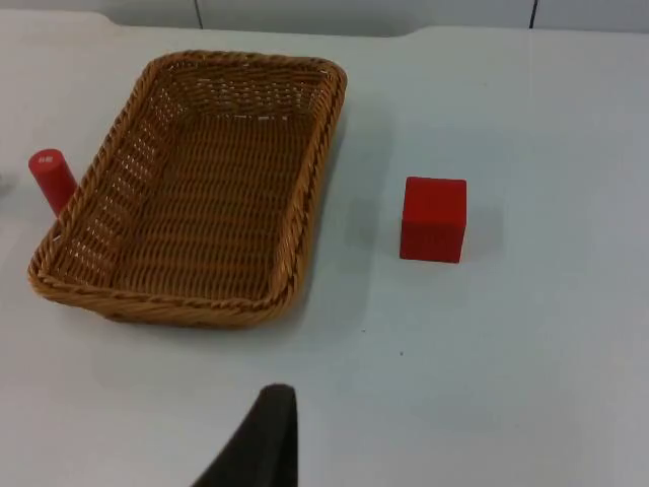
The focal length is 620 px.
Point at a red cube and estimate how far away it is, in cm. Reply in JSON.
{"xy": [435, 217], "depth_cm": 47.6}
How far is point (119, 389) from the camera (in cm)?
45.1
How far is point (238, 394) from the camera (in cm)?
44.2
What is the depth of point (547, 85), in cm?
65.9
